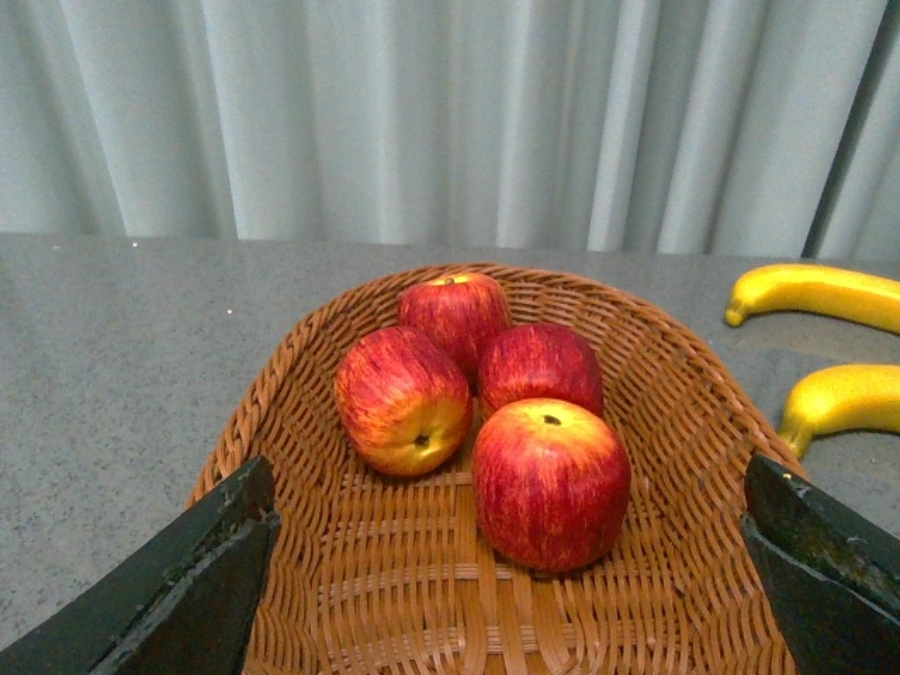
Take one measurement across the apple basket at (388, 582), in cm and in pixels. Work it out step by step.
Physical size ≈ 23.9 cm
Edges: (203, 468), (802, 468)
Size in the image = 802 − 203 = 599 px
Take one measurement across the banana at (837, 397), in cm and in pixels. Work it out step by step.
Physical size ≈ 4.0 cm
Edges: (829, 367), (846, 429)
Size in the image = √((846 − 829)² + (429 − 367)²) = 64 px
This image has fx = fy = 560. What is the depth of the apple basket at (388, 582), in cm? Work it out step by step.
Depth = focal length × physical size / size in the image = 560 × 23.9 / 599 = 22.3 cm
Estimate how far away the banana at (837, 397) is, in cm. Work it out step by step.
Depth = focal length × physical size / size in the image = 560 × 4.0 / 64 = 35.0 cm
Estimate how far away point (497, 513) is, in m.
0.229
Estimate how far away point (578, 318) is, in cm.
38.2
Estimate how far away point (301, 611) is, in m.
0.222
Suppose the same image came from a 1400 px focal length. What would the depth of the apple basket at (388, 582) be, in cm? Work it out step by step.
Depth = focal length × physical size / size in the image = 1400 × 23.9 / 599 = 55.9 cm
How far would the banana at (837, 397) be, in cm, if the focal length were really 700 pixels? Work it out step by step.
Depth = focal length × physical size / size in the image = 700 × 4.0 / 64 = 43.8 cm
